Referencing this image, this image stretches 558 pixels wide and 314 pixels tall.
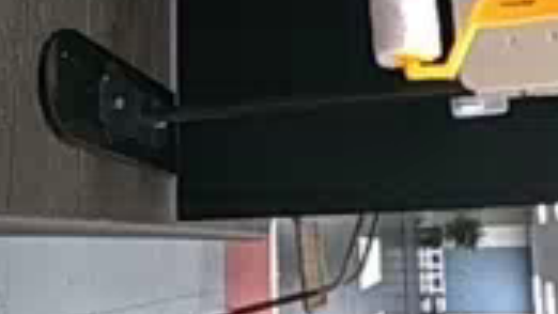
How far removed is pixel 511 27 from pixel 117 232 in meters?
0.346

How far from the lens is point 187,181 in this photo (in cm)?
66.9

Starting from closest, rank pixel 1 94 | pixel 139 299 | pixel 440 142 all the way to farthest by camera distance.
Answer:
pixel 1 94 → pixel 440 142 → pixel 139 299

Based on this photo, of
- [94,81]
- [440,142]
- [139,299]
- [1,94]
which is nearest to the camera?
[1,94]

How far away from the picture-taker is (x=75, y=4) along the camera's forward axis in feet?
1.655

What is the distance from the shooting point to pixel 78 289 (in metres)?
1.645

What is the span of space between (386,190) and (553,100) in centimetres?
15.6

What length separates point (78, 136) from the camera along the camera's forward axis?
48.9 cm

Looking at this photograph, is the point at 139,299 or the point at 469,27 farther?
the point at 139,299

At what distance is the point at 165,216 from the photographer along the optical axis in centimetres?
64.7

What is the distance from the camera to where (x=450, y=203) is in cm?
59.4

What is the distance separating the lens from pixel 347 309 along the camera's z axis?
350.9 centimetres

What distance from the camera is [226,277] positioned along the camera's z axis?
103.60 inches

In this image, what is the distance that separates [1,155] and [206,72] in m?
0.288

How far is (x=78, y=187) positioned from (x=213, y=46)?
22.9 centimetres

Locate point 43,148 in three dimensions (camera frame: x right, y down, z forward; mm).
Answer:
(-157, -6, 459)

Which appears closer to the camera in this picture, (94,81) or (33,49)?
(33,49)

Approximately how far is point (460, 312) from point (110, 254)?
327.8cm

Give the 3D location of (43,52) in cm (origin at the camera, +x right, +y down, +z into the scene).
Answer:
(-15.9, -7.0, 46.1)

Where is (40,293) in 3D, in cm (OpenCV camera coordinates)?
(-51.5, 29.1, 150.8)

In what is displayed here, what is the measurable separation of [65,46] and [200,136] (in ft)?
0.696

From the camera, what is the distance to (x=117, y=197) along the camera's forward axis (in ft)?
1.838
